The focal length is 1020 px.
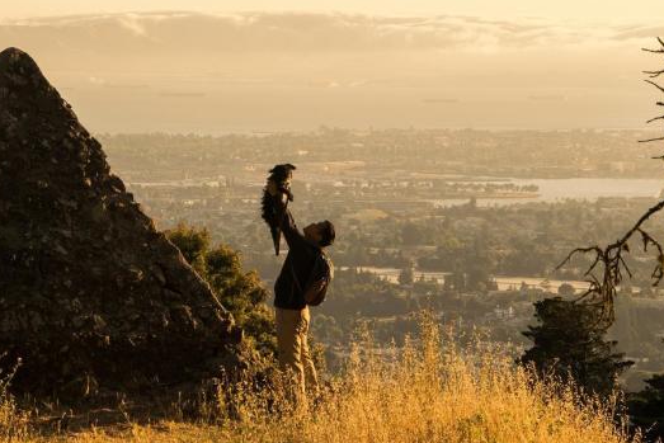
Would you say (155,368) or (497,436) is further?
(155,368)

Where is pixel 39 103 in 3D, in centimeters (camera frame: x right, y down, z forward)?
(-358, -145, 1236)

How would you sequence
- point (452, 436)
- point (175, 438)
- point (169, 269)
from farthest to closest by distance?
point (169, 269)
point (175, 438)
point (452, 436)

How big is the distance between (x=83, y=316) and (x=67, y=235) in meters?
1.04

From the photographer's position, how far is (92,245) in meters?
11.4

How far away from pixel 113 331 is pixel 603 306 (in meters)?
5.59

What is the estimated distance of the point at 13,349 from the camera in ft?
34.3

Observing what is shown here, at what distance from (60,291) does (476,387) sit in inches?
180

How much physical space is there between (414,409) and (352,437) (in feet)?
3.27

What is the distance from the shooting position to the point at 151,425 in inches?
401

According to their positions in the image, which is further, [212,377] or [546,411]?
[212,377]

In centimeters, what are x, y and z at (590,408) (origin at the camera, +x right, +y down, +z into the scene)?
(233, 168, 922)

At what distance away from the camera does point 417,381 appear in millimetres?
9322

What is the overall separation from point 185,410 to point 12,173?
11.4 ft

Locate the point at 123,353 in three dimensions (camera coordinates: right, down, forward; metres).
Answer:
(-2.26, 1.43, 10.97)

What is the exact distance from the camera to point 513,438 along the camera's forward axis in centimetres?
814

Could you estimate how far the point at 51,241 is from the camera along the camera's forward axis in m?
11.2

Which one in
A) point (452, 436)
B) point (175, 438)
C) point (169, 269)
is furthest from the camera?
point (169, 269)

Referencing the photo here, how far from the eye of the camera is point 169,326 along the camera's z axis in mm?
11181

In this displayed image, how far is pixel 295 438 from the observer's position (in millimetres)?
8522

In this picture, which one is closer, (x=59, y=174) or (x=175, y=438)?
(x=175, y=438)

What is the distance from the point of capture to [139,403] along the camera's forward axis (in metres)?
10.8

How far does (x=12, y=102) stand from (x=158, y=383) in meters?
3.97
